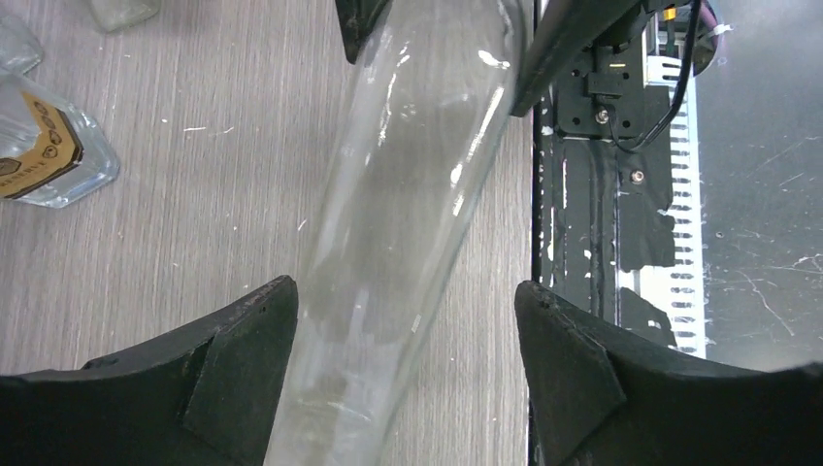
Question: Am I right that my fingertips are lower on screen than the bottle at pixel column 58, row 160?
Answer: yes

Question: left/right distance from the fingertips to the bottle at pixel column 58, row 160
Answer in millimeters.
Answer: 222 millimeters left

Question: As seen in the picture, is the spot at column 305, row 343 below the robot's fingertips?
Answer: yes

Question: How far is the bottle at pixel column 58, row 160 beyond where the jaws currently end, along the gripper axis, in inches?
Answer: roughly 4.9 inches

